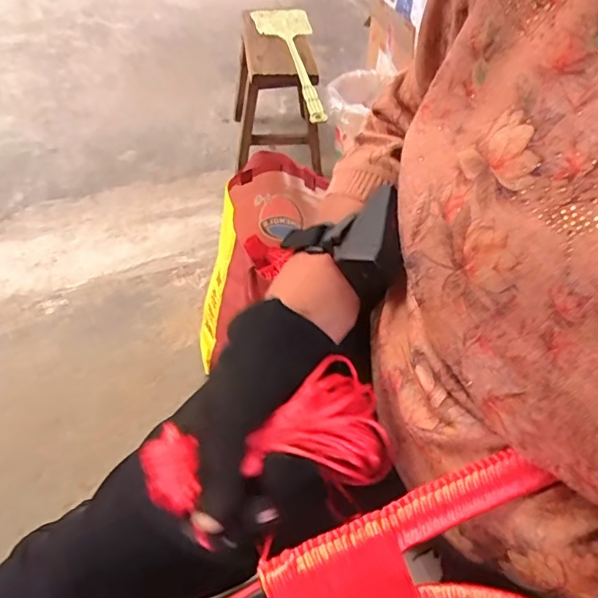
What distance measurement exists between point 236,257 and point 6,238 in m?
0.722

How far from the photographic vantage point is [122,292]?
1.033 meters

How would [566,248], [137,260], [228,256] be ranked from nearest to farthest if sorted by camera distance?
[566,248]
[228,256]
[137,260]

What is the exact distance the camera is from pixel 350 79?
115.4 cm

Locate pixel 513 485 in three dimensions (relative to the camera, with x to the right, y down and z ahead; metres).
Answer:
(0.109, 0.094, 0.266)

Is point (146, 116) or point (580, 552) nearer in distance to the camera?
point (580, 552)

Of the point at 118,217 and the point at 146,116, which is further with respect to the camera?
the point at 146,116

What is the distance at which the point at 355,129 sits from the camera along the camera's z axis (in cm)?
109.2

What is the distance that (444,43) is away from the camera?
0.312 metres

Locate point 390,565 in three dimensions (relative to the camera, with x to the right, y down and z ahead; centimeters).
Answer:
(4.4, 12.8, 25.2)

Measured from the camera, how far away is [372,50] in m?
1.434

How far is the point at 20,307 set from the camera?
3.288 ft

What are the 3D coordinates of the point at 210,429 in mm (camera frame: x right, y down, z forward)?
(-49, 72, 289)

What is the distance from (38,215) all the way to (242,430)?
1.110 m

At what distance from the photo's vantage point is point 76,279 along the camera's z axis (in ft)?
3.449

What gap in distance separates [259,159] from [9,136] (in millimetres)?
917

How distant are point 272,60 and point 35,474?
878 millimetres

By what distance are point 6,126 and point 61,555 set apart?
130.1 cm

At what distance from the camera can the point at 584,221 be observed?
192 mm

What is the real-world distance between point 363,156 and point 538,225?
0.637ft

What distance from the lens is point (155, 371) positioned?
92.5cm

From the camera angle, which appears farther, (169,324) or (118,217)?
(118,217)

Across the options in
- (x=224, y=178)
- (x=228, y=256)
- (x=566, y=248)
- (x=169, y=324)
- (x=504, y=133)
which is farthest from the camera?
(x=224, y=178)
